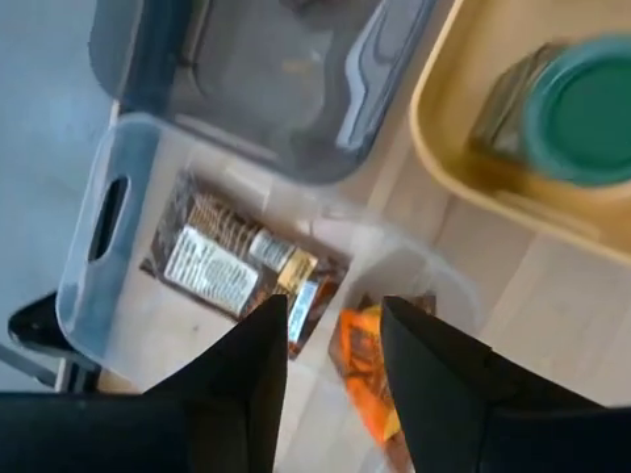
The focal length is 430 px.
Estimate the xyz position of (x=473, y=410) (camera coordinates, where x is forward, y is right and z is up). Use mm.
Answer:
(61, 22, -25)

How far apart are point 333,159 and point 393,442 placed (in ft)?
0.63

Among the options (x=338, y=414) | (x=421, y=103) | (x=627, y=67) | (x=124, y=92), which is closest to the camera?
(x=627, y=67)

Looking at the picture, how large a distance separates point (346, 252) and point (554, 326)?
0.433 ft

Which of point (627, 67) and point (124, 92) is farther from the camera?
point (124, 92)

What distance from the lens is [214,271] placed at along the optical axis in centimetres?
28.8

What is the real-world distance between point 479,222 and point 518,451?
224 mm

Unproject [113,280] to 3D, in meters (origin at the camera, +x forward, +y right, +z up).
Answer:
(0.314, -0.155, -0.034)

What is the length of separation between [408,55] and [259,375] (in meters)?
0.22

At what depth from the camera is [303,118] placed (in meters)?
0.26

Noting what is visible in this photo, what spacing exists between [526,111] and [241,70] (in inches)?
6.88

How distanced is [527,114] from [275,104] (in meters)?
0.15

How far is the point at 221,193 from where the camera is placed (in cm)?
27.8

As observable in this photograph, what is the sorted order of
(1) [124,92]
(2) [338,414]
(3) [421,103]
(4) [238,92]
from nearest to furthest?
1. (3) [421,103]
2. (1) [124,92]
3. (4) [238,92]
4. (2) [338,414]

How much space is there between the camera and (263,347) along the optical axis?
2.92 inches

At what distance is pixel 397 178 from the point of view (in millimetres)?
264

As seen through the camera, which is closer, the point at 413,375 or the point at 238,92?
the point at 413,375

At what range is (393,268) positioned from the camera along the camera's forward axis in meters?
0.28

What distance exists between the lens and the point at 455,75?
9.48 inches

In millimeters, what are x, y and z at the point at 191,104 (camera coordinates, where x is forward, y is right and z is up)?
(268, -80, 85)

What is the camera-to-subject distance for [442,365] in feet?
0.23

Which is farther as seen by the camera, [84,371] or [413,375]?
[84,371]

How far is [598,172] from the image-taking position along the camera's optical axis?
0.14m
